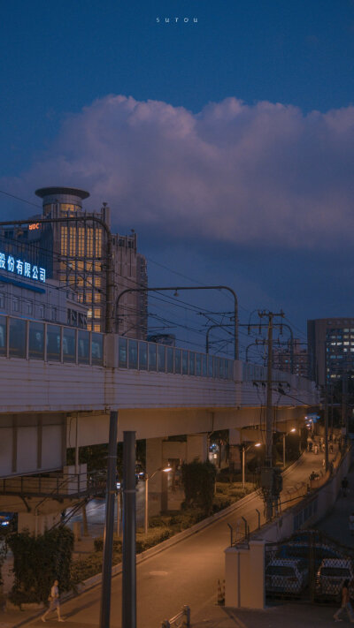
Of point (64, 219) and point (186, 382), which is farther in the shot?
point (186, 382)

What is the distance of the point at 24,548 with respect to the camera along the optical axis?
22391 mm

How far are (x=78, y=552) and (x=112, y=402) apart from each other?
10.6 meters

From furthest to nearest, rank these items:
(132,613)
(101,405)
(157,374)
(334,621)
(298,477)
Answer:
(298,477)
(157,374)
(101,405)
(334,621)
(132,613)

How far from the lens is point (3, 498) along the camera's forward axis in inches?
1049

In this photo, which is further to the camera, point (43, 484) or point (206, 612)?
point (43, 484)

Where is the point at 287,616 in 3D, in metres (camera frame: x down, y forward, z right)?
(8.80, 20.91, 3.20)

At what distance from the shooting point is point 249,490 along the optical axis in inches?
2119

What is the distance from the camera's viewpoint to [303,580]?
78.7 ft

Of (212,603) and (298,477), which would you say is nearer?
(212,603)

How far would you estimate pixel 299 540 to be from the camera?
27453 millimetres

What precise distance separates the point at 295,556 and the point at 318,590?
2996 mm

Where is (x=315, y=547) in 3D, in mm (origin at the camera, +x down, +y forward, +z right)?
(7957, 24500, 4717)

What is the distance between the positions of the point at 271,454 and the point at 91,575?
1132 centimetres

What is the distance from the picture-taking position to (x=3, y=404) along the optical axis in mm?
20031

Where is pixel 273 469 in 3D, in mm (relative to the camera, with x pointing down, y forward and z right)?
(6867, 31719, 4273)

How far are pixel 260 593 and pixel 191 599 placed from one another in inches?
106

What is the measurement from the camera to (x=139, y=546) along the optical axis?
3206 cm

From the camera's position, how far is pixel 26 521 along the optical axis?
89.4 feet

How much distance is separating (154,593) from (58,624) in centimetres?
459

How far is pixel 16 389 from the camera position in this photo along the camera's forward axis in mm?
20750

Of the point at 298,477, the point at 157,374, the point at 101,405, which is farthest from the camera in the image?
the point at 298,477

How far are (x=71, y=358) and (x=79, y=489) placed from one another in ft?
16.7
